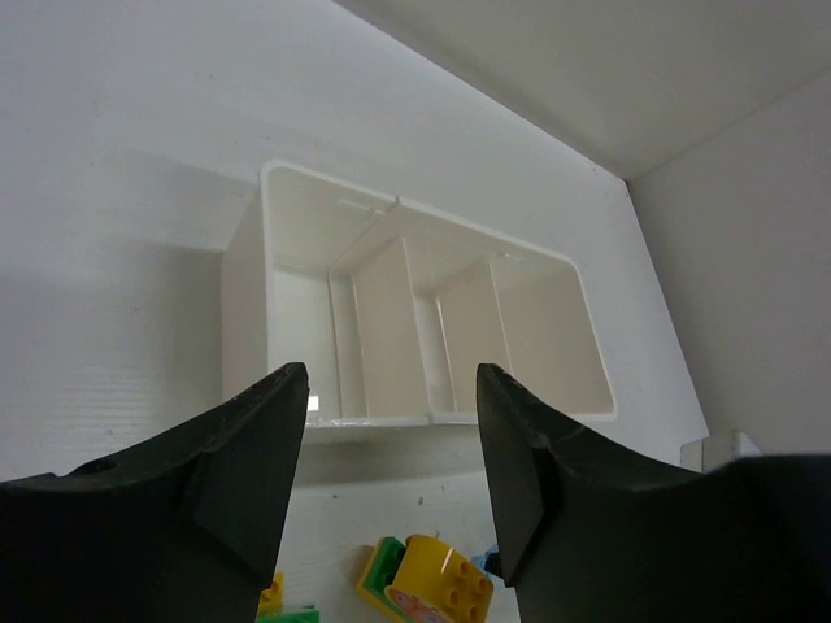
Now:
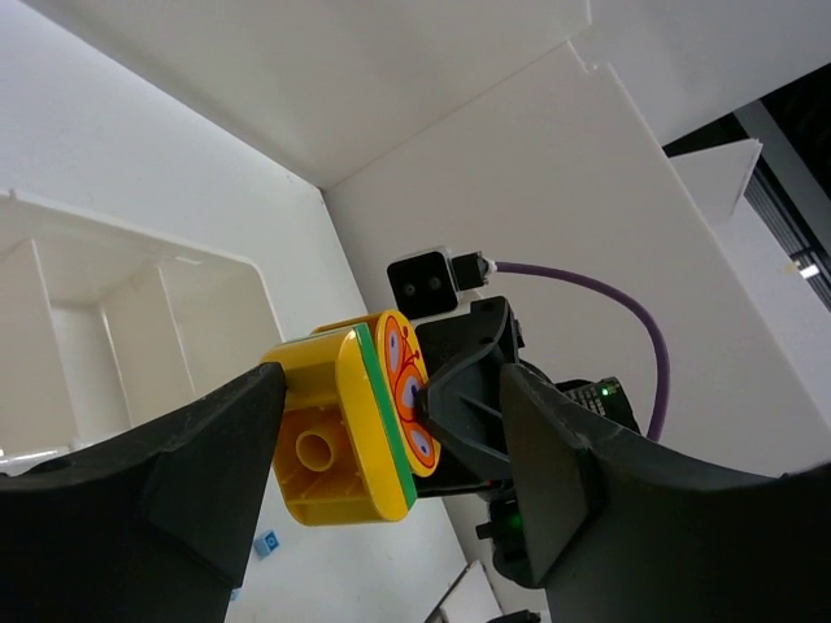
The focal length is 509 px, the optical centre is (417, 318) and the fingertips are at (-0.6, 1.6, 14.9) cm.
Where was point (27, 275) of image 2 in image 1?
[400, 268]
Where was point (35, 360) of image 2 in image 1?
[402, 339]
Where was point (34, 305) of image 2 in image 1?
[402, 292]
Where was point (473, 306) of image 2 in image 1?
out of view
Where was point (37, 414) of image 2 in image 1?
[400, 386]
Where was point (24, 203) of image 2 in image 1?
[404, 207]
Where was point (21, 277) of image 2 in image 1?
[395, 269]
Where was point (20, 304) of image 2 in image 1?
[393, 291]
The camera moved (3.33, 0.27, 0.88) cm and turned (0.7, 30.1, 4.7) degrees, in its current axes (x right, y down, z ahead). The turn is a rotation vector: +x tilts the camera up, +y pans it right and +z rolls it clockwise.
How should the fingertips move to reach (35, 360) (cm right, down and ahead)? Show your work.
Same point in image 1: (402, 339)
Lens distortion: small
Without the rotation = (402, 339) rotated by (-0.7, -30.1, -4.7) degrees = (104, 363)
Disparity in x = 104 - 35 = 69 px
Pixels from centre = 104 - 417 = -313 px
Depth = (focal length * move right - pixels from centre * move ahead) / disparity = (509 * 3.33 - (-313) * 0.88) / 69 = (1694.97 - (-275.44)) / 69 = 1970.41 / 69 = 28.6 cm
Right of the camera ~ -21.8 cm
Down from the camera ~ 2.4 cm
From the fingertips = (right, down, depth) - fingertips = (-21.8, 2.4, 28.6) - (-0.6, 1.6, 14.9) = (-21.2, 0.8, 13.7) cm
Is that point where the fingertips would close? no
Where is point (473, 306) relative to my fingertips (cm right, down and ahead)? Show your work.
Same point in image 1: out of view, so can't triangulate
Depth ~ 29.1 cm
Right of the camera = (x - centre x) * depth / focal length = (473 - 417) * 29.1 / 509 = 3.2 cm
Down from the camera = (y - centre y) * depth / focal length = (306 - 318) * 29.1 / 509 = -0.7 cm
From the fingertips = (right, down, depth) - fingertips = (3.2, -0.7, 29.1) - (-0.6, 1.6, 14.9) = (3.8, -2.3, 14.2) cm
Is that point where the fingertips would close? no
